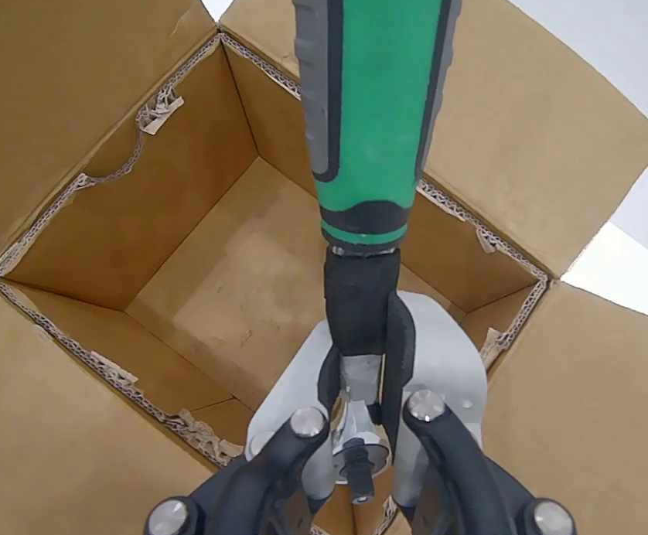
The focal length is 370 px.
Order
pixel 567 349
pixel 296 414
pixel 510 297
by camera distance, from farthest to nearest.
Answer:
pixel 510 297 → pixel 567 349 → pixel 296 414

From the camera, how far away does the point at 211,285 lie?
15.77 inches

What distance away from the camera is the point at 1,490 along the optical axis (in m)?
0.215

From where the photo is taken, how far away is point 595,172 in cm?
24.1

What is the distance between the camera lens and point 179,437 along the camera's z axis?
23.2 cm

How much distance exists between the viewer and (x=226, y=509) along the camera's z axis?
66 mm

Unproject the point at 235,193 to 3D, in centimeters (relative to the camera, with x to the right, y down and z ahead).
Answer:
(-9.8, -7.3, 42.6)

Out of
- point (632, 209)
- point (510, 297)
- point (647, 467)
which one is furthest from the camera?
point (632, 209)

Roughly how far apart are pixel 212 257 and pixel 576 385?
34.9cm

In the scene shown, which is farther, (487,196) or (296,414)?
(487,196)

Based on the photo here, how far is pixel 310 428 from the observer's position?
0.278ft

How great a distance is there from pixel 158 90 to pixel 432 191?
0.207 m

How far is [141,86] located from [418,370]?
28.1 centimetres

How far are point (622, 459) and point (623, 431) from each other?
0.016 meters

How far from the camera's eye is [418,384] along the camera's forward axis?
0.088 m

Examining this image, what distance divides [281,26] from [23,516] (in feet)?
1.143

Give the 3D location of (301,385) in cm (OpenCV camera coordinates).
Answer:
(-0.7, 3.3, 9.8)

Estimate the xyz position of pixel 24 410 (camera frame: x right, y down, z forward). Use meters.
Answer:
(-0.177, 0.085, 0.227)

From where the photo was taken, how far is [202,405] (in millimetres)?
291

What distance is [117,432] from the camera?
22.3 centimetres

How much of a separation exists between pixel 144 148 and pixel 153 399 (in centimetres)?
18.4

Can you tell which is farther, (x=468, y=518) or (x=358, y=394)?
(x=358, y=394)

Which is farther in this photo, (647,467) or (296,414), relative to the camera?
(647,467)
